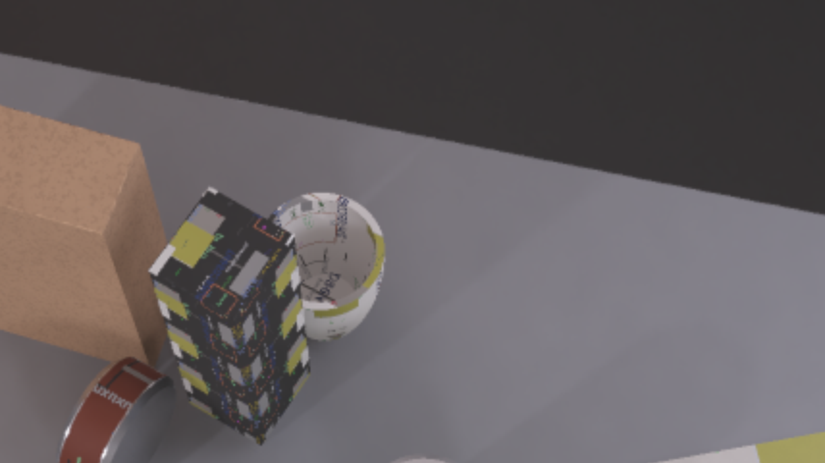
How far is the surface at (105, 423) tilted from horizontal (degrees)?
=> 14 degrees
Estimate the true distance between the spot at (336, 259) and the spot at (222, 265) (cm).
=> 21.8 cm
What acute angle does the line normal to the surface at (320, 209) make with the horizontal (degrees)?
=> 4 degrees
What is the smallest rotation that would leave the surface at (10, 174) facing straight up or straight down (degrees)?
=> 0 degrees
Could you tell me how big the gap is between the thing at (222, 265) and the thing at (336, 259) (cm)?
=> 0.6 cm
